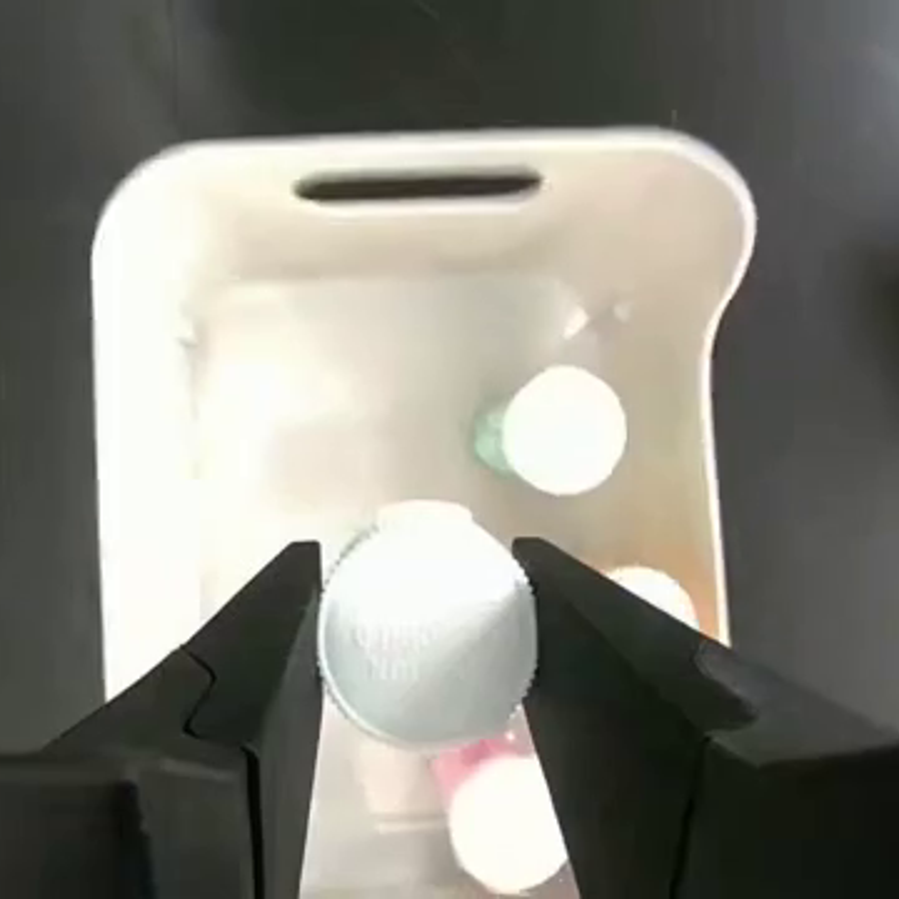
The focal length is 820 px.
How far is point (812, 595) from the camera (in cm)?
24.5
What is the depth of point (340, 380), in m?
0.239
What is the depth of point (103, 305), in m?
0.164
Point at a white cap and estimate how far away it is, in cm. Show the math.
Location: (563, 413)
Edge pixels: (520, 477), (610, 387)
Apparent span = sqrt((610 - 520)^2 + (477 - 387)^2) = 127 px
Real span ≈ 2.9 cm
Distance from the camera = focal length * real span / apparent span = 820 * 2.9 / 127 = 18.7 cm
